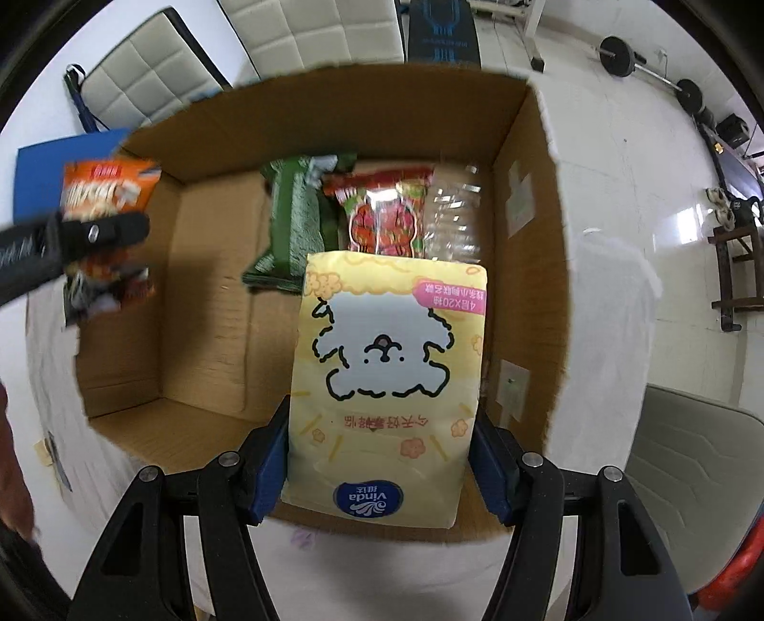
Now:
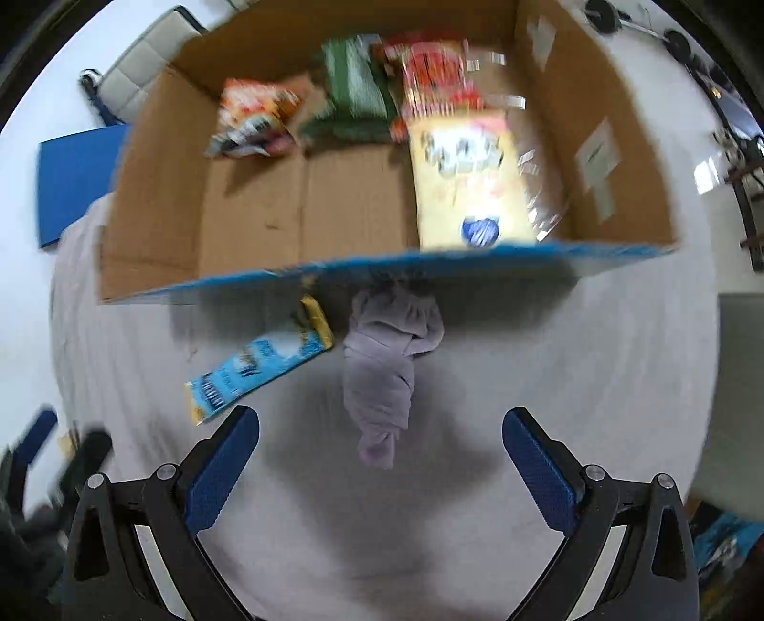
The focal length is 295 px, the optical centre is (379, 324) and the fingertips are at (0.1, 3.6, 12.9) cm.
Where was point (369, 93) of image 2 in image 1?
[309, 253]
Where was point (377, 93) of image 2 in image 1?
[320, 247]
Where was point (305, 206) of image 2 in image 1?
[250, 347]
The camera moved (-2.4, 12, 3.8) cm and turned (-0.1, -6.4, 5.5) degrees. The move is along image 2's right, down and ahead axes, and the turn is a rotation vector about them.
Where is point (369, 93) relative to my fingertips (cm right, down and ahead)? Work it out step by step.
In image 1: (309, 253)
Lens distortion: too large to triangulate
Estimated depth ≈ 16.2 cm
Right of the camera ≈ -0.7 cm
Down from the camera ≈ -16.4 cm
Offset = (right, down, depth) - fingertips = (-0.7, -16.4, 16.2) - (0.1, 3.6, 12.9) = (-0.8, -20.0, 3.3) cm
If I closed now, would that point be between the fingertips? no
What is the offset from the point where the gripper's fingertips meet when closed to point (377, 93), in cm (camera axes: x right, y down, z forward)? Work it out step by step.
In image 1: (320, 247)
Lens distortion: too large to triangulate
Estimated depth ≈ 16.4 cm
Right of the camera ≈ -0.1 cm
Down from the camera ≈ -16.6 cm
Offset = (right, down, depth) - fingertips = (-0.1, -16.6, 16.4) - (0.1, 3.6, 12.9) = (-0.2, -20.2, 3.5) cm
If I closed now, would that point be between the fingertips? no
